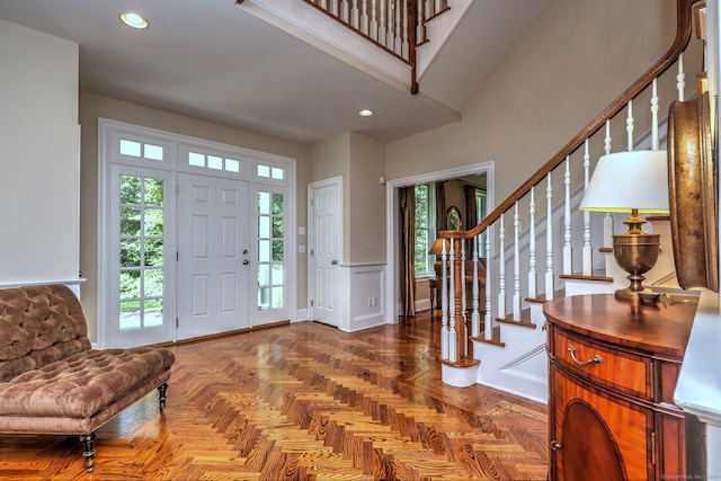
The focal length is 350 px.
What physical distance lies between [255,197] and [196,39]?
2146 millimetres

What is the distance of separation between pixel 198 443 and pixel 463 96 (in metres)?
3.96

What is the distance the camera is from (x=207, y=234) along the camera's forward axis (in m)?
4.04

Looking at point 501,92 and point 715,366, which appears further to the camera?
point 501,92

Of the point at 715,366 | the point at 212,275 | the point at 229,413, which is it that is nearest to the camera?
the point at 715,366

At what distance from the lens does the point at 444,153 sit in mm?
4211

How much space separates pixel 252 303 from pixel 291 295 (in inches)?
22.4

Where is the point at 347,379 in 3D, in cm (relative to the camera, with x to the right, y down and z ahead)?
(-10, 111, 277)

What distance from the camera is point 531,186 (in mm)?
2314

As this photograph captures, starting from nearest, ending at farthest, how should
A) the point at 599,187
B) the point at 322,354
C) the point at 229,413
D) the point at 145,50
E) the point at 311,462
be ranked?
the point at 599,187
the point at 311,462
the point at 229,413
the point at 145,50
the point at 322,354

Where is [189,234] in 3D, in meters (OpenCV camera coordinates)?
(-1.93, -0.06, 3.91)

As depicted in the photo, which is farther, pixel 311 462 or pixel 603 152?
pixel 603 152

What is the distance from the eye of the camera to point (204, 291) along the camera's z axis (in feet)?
13.2

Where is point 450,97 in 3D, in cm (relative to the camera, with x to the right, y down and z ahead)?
(99, -158, 382)

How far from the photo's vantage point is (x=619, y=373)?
87cm

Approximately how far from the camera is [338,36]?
9.27 feet

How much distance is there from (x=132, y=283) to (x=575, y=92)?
4.70m

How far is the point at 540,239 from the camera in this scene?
325 centimetres

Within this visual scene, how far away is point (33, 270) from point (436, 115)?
3.84 metres

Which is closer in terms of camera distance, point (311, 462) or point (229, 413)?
point (311, 462)

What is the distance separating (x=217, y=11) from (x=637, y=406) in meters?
2.83

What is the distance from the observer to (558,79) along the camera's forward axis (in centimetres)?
330

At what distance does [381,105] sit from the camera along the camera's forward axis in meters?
3.64
